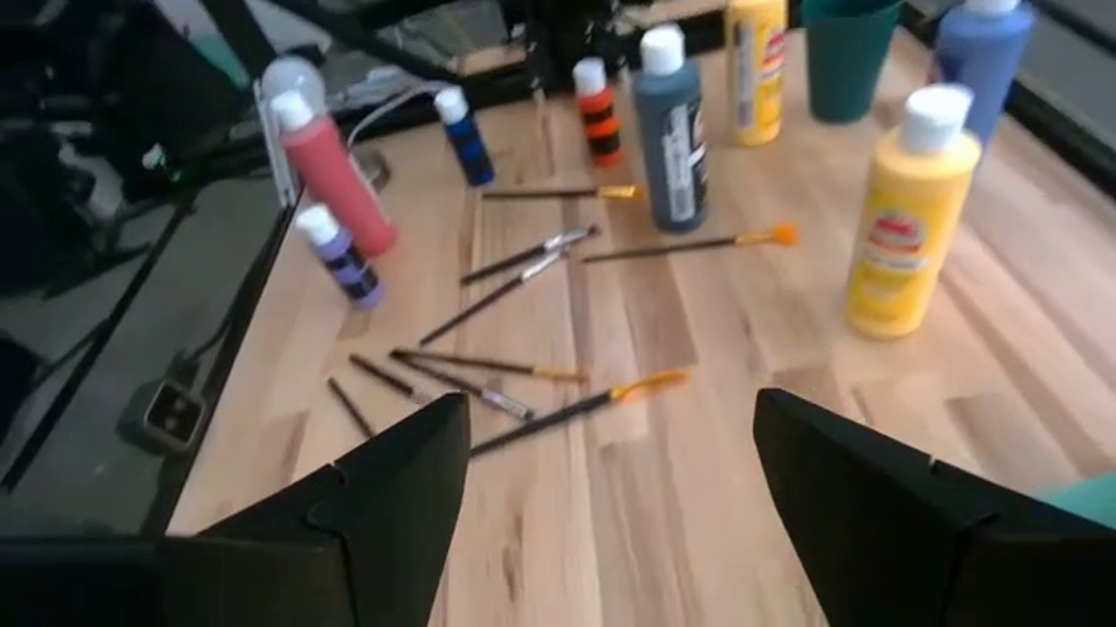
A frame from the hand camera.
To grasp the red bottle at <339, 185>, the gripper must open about 5 cm.
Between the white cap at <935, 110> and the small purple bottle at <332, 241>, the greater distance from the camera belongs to the small purple bottle.
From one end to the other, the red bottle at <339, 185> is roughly 17 cm.
